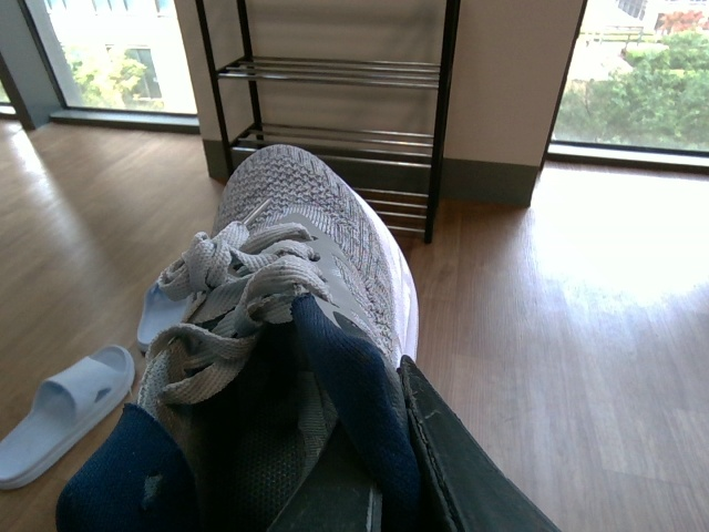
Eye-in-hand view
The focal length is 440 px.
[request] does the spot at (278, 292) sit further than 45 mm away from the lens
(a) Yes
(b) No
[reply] (a) Yes
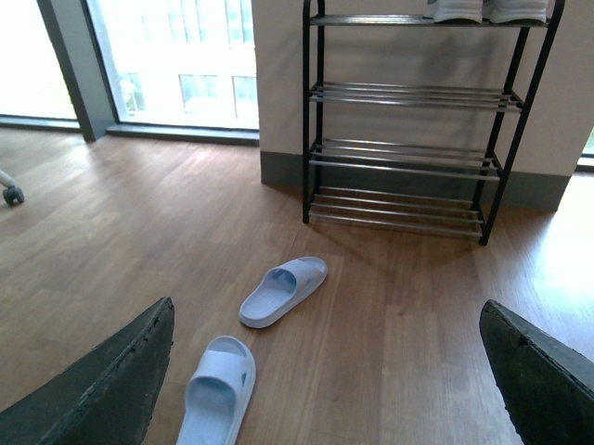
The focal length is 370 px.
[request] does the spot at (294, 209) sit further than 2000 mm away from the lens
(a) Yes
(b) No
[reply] (b) No
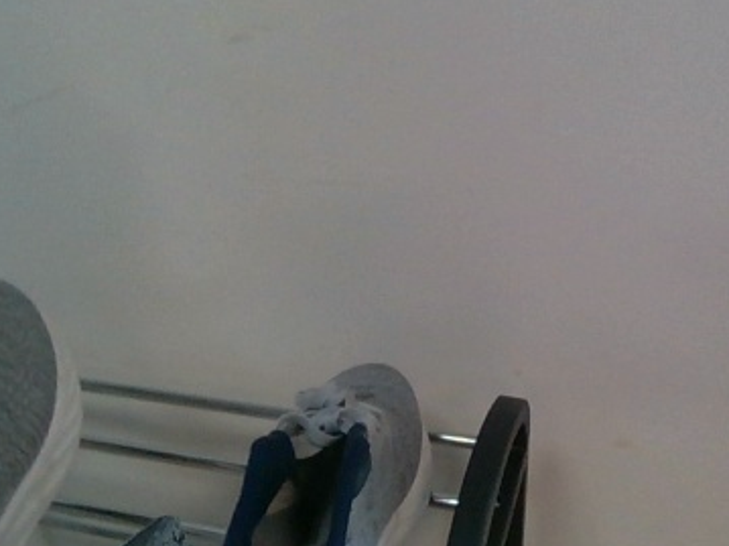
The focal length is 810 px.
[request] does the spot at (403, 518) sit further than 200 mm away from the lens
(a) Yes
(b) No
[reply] (a) Yes
